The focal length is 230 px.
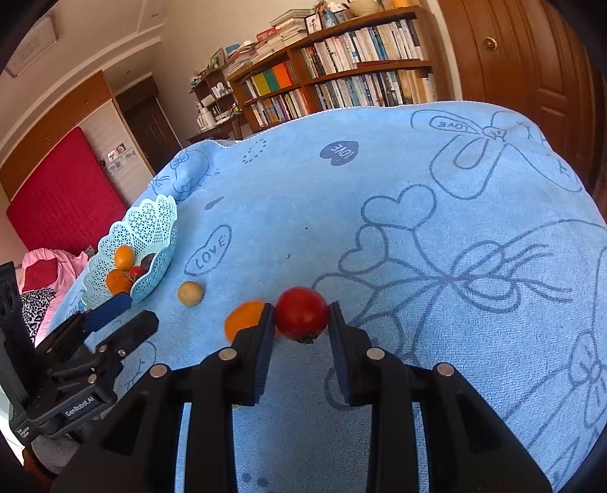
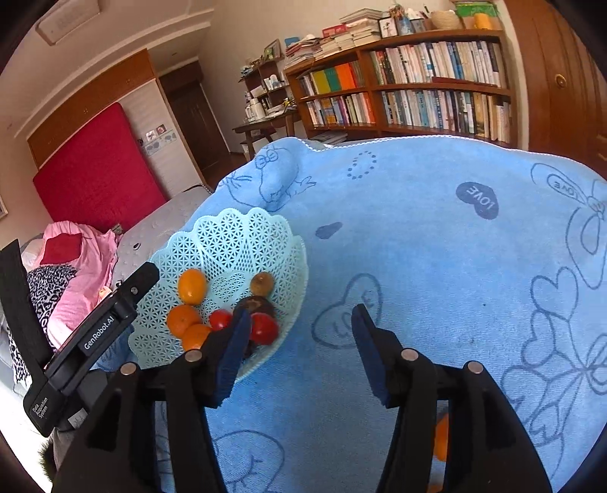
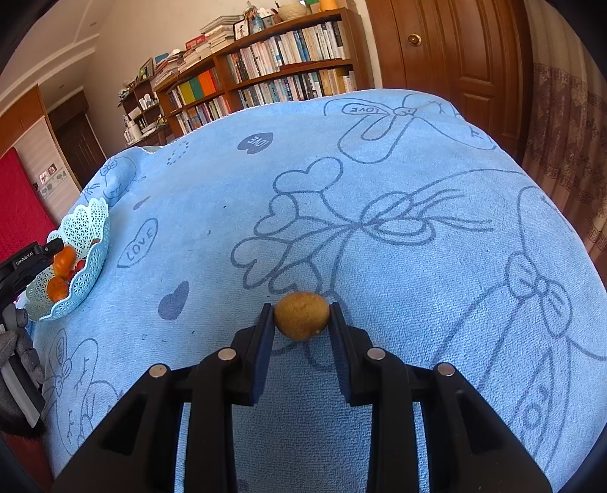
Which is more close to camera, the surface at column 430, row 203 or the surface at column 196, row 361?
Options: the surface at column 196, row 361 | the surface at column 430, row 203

the surface at column 196, row 361

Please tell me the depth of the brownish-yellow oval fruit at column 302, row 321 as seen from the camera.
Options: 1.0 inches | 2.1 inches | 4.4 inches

4.4 inches

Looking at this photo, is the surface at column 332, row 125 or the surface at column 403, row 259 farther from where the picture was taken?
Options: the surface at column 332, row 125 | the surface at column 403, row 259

the surface at column 332, row 125

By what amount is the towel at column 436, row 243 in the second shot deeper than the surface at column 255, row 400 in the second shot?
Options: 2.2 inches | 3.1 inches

2.2 inches

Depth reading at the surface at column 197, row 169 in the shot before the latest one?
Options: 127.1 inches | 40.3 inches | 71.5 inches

127.1 inches

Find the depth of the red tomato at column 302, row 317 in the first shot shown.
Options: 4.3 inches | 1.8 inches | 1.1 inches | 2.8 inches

4.3 inches

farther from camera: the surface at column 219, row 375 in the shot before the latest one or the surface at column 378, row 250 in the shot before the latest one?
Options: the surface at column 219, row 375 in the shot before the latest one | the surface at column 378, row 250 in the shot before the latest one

the surface at column 378, row 250 in the shot before the latest one

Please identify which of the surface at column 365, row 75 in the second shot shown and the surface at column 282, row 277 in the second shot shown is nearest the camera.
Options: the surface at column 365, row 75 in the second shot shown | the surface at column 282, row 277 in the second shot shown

the surface at column 282, row 277 in the second shot shown

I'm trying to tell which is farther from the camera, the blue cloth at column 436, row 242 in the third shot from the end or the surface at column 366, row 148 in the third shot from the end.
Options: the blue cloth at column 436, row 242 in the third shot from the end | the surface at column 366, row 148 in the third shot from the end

the surface at column 366, row 148 in the third shot from the end

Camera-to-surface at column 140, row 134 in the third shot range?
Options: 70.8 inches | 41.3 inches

70.8 inches

